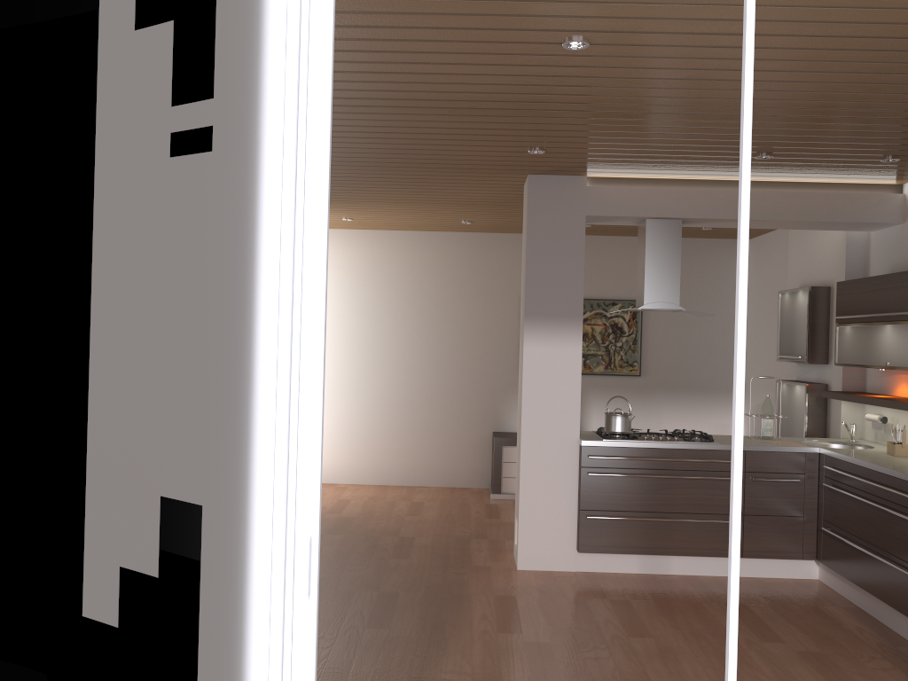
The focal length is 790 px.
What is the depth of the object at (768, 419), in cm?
564.8
